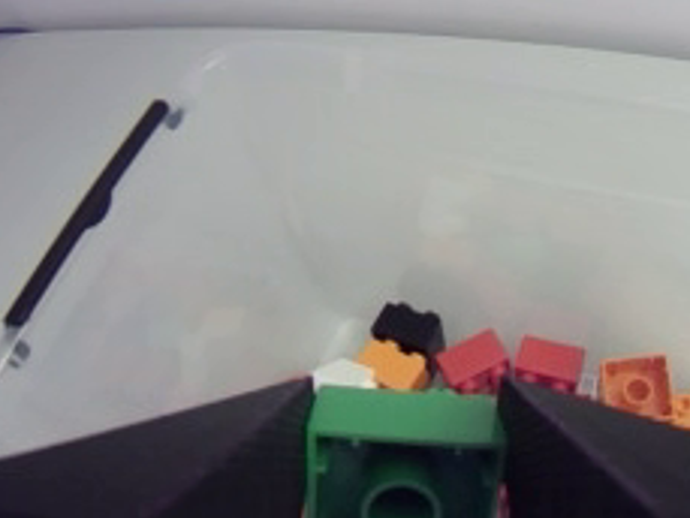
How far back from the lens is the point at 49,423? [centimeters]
approximately 22.5 centimeters
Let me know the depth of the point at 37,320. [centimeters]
approximately 21.9 centimeters
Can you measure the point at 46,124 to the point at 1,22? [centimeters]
approximately 25.5 centimeters
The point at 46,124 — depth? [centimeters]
approximately 59.7 centimeters
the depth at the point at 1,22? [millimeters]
approximately 734 millimeters
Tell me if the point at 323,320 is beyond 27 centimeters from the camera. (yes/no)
yes
